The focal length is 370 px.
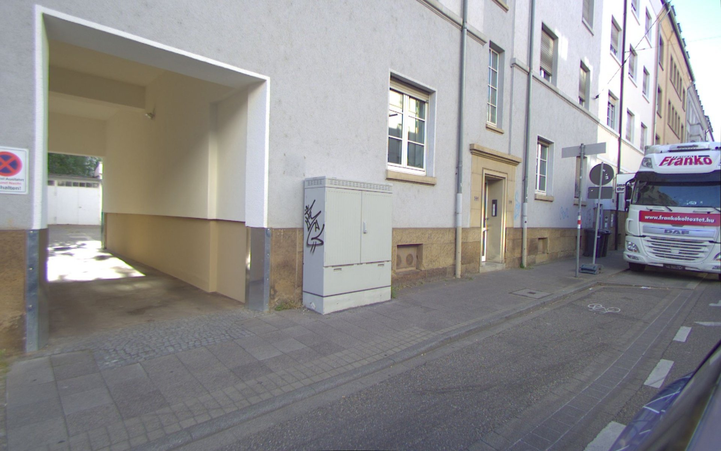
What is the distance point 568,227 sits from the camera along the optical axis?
13.3 m

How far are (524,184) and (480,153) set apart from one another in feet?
8.70

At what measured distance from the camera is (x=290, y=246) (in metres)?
5.33

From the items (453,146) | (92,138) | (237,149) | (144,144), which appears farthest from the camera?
(92,138)

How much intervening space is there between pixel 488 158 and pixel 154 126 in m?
7.92

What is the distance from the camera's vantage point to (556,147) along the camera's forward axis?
1236cm

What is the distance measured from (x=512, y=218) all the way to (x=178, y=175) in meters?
8.32

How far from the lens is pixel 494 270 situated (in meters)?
9.35

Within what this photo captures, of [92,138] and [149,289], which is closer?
[149,289]

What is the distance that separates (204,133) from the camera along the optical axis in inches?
248

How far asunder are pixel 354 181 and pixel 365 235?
80 centimetres

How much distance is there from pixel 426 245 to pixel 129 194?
8048 millimetres

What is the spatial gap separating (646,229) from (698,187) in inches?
61.4

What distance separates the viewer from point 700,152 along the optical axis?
9969 mm

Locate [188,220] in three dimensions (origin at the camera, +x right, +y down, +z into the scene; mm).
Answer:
(-3171, -9, 7078)

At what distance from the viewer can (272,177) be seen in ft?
16.8

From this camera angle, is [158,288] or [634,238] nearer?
[158,288]

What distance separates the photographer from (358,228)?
5.53 m

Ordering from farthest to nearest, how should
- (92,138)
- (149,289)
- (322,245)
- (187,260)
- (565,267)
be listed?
(92,138) → (565,267) → (187,260) → (149,289) → (322,245)

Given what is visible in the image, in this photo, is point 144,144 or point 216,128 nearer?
point 216,128

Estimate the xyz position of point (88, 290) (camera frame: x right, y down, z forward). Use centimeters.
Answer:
(-433, 108, 602)

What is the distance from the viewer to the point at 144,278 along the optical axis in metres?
7.12

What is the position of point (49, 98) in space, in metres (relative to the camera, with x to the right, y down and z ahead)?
(-3.04, -1.17, 3.70)
